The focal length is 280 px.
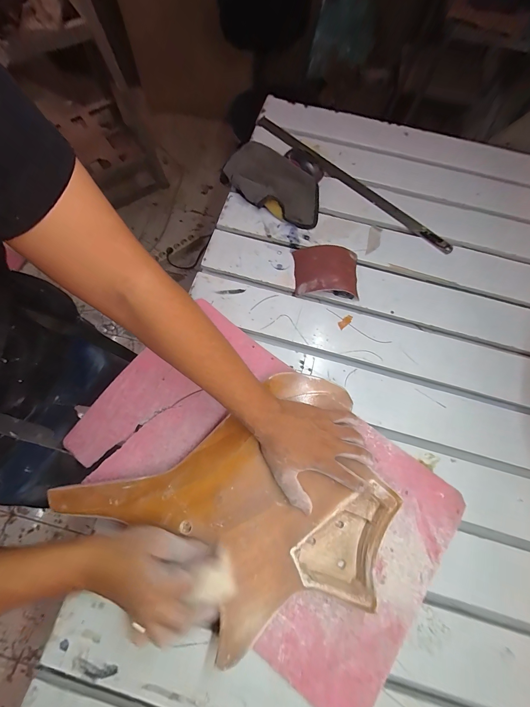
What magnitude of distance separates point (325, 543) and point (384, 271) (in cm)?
48.6

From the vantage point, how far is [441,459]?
1.498 feet

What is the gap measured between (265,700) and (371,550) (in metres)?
0.232

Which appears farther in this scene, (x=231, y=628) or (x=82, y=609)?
(x=82, y=609)

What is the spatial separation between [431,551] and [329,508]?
17.4cm

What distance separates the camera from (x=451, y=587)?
407 mm

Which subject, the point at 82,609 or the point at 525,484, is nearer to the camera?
the point at 82,609

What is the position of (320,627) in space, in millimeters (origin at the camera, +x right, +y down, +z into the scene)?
(74, 364, 377)

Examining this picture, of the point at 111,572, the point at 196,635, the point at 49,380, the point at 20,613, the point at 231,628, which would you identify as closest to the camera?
the point at 111,572

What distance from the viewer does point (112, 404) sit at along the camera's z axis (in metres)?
0.446

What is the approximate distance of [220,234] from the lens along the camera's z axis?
574 millimetres

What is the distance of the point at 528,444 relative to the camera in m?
0.469

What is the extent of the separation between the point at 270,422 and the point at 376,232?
46.1 cm

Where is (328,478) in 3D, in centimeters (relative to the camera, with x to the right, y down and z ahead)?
(8.6, 17.1, 38.7)

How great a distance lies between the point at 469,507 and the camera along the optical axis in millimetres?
441

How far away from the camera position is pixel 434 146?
64.8 centimetres

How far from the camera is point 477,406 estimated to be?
1.594 ft

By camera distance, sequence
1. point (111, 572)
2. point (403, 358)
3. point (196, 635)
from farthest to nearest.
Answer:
point (403, 358), point (196, 635), point (111, 572)

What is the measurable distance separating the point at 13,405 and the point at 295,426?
0.381m

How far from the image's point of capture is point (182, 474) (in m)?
0.398

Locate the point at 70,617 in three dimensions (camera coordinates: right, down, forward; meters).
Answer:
(-0.261, 0.355, 0.381)

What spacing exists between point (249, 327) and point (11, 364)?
0.348 m

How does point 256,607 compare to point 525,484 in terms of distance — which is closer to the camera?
point 256,607
